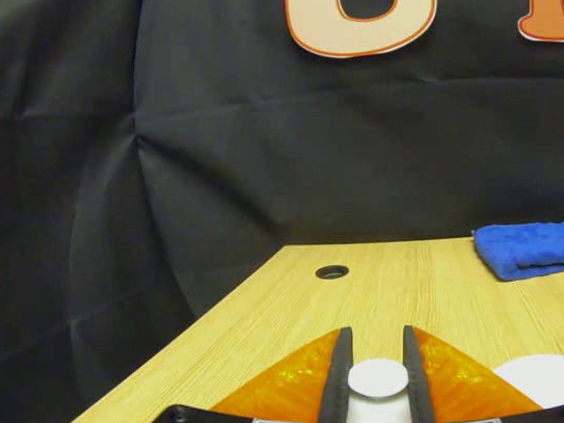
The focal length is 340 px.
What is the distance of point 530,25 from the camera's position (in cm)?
35.3

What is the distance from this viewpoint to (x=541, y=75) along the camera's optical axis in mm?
385

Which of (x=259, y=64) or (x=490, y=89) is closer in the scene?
(x=490, y=89)

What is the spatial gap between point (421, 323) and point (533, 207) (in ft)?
1.197

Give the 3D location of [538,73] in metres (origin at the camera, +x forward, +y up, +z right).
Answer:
(0.386, 0.267, 0.414)

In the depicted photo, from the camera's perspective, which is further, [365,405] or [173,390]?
[173,390]

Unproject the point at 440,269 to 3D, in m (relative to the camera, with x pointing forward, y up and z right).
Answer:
(0.463, -0.106, 0.240)

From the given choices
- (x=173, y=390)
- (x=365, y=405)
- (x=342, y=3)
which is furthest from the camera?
(x=342, y=3)

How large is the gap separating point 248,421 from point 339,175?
56.0cm

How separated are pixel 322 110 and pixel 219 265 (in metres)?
0.425

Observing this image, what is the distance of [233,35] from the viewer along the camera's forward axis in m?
0.576

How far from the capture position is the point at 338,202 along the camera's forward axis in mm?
622

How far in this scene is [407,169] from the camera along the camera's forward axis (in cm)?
55.1

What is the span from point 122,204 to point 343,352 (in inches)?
23.64

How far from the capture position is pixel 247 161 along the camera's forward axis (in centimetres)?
64.6

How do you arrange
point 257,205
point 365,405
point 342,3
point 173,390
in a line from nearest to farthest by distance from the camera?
point 365,405 < point 173,390 < point 342,3 < point 257,205

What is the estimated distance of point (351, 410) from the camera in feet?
0.301

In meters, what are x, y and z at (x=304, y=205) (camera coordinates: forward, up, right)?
(0.647, 0.014, 0.044)

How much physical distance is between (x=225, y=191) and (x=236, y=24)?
0.385 meters

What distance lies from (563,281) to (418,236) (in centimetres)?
30.4

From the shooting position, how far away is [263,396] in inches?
3.69

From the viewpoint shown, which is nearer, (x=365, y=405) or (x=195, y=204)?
(x=365, y=405)

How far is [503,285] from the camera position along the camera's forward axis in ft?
1.187
